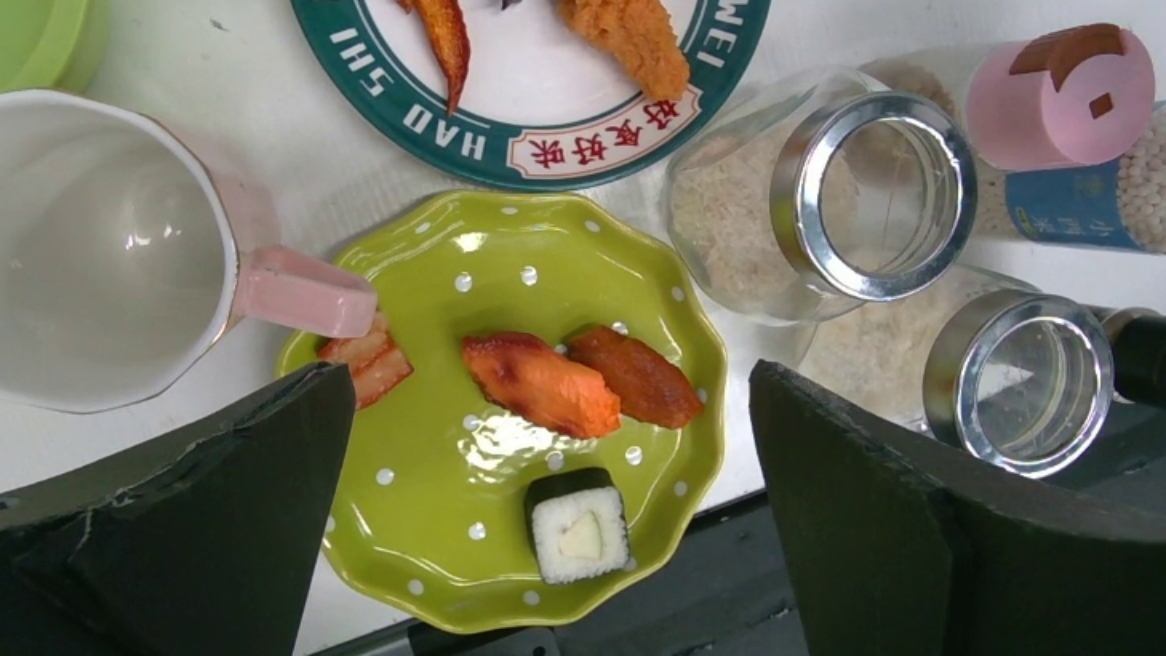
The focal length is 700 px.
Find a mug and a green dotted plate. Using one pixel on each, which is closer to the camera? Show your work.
Mug: pixel (77, 250), depth ≈ 24.0 cm
Green dotted plate: pixel (496, 261), depth ≈ 30.0 cm
Compare the depths: 24.0 < 30.0
Answer: mug
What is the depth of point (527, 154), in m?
0.290
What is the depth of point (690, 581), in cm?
35.1
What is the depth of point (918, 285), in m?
0.231
